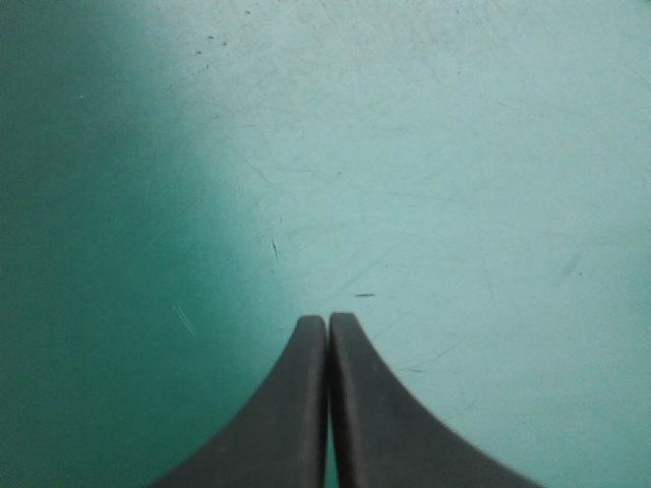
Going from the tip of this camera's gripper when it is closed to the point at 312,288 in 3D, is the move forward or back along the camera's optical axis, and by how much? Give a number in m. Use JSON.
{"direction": "forward", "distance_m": 0.122}

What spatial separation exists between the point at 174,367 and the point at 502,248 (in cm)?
16.5

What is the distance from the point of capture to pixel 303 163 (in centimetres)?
27.1

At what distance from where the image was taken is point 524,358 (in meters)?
0.225

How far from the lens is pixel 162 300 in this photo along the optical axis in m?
0.242

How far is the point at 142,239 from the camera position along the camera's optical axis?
25.6 cm

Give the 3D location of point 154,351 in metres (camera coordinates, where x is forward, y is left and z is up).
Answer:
(0.232, 0.077, -0.061)

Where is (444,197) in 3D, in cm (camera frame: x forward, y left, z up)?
(25.9, -6.3, 1.1)

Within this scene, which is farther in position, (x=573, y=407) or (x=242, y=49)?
(x=242, y=49)

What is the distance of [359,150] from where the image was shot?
273 millimetres

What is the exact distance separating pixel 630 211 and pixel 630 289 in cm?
4.1

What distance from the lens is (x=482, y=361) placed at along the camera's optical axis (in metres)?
0.225

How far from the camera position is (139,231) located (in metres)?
0.258

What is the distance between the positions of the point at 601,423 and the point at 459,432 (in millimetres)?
60

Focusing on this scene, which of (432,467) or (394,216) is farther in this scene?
(394,216)

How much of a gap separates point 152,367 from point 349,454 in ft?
0.604

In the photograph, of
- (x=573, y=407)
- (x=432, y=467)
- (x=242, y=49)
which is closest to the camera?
(x=432, y=467)

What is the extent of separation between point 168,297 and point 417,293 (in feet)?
0.392

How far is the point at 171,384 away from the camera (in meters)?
0.226

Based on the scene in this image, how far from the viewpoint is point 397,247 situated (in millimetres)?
249

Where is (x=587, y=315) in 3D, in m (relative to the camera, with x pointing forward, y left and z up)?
(0.232, -0.121, -0.044)

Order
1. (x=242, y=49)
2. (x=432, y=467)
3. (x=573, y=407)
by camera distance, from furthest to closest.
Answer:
(x=242, y=49), (x=573, y=407), (x=432, y=467)

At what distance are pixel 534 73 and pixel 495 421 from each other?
0.623 feet

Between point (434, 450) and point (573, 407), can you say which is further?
point (573, 407)

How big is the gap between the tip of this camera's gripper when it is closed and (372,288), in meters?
0.123

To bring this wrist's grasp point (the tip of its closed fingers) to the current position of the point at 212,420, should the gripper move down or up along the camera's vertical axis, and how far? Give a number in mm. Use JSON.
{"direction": "down", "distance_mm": 56}

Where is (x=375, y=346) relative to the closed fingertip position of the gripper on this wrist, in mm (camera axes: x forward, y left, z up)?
(110, -23, -27)
